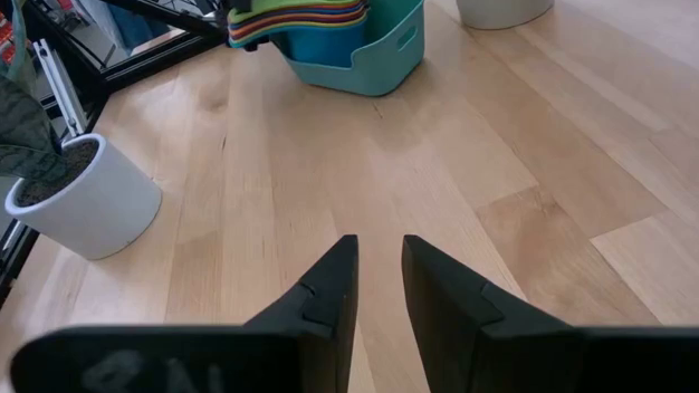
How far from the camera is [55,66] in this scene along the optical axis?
53.9 cm

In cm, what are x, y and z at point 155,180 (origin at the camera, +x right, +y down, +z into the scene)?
(-20.9, -1.8, 39.0)

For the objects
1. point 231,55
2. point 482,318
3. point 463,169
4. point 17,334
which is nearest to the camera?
point 482,318

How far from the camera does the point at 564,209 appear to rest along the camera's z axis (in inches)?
8.65

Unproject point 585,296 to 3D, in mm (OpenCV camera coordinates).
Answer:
(121, 51, 185)

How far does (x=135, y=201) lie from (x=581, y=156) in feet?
1.187

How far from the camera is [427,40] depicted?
399 mm

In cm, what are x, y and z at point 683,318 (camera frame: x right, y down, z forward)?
(15.4, 5.6, 16.6)

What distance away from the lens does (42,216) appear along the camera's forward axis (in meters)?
0.286

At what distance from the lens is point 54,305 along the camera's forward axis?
1.022 ft

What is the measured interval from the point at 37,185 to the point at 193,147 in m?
0.144

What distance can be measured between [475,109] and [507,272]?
0.497 feet

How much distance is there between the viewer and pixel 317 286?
7.2 cm

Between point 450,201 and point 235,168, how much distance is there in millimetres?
214

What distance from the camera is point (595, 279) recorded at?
0.618 feet

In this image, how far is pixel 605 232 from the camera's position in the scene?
203 mm

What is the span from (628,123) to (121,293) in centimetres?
40.1

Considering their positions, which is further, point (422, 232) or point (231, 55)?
point (231, 55)

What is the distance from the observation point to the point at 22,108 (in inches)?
10.34

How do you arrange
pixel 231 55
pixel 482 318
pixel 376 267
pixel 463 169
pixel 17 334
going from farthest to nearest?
pixel 231 55 → pixel 17 334 → pixel 463 169 → pixel 376 267 → pixel 482 318

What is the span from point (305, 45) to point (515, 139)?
228 millimetres

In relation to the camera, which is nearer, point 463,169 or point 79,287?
point 463,169

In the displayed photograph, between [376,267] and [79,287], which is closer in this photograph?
[376,267]
